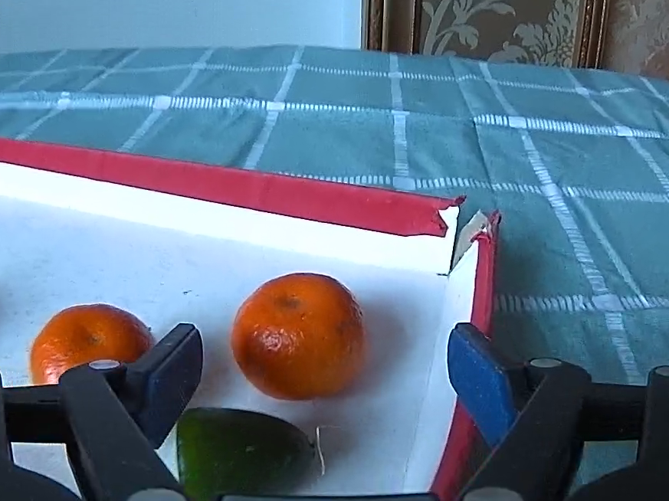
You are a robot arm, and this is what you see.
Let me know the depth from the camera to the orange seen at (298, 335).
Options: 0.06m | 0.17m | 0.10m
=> 0.17m
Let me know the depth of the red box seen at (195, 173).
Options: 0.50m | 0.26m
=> 0.26m
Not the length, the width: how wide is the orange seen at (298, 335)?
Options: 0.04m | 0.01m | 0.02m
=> 0.04m
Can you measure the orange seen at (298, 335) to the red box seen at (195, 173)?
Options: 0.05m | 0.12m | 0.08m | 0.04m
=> 0.12m
